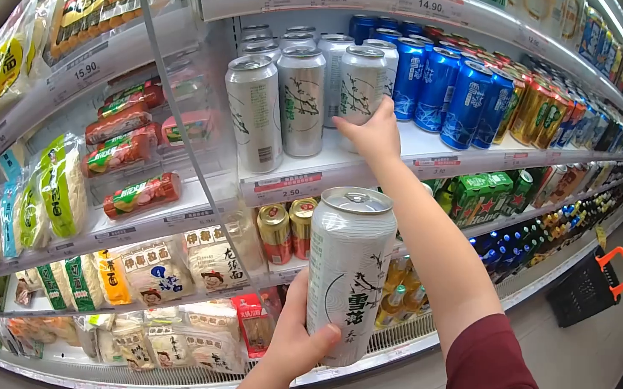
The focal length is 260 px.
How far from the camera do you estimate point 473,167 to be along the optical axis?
0.444 m

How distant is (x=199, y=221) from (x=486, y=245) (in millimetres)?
936

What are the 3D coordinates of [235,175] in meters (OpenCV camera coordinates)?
(-0.114, -0.030, 0.386)

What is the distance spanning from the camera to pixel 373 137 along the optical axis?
34.5 cm

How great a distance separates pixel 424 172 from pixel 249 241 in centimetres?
37.1

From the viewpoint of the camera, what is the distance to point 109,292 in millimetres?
512

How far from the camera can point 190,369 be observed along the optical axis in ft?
2.340

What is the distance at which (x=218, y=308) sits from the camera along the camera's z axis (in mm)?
720

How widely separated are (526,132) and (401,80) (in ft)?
1.159

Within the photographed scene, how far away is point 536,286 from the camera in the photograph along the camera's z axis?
3.022 feet

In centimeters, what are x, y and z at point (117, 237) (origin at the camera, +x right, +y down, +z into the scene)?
(-33.8, 6.2, 36.2)

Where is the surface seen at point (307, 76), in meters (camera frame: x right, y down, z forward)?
(-0.006, -0.159, 0.328)

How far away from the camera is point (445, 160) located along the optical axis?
16.76 inches

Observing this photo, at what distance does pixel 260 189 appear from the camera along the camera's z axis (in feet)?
1.245

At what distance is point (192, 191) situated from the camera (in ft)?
1.338
